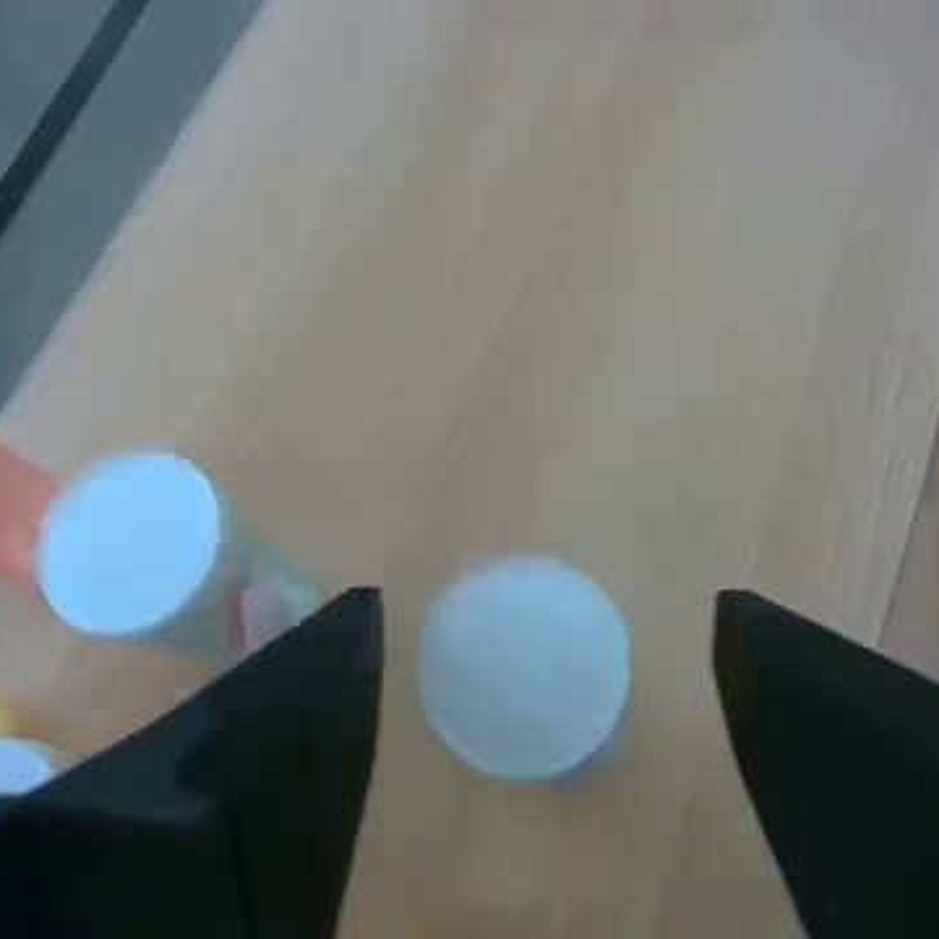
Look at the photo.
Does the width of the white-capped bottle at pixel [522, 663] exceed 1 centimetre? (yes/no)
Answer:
yes
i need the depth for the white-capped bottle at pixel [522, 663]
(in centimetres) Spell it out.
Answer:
ten centimetres
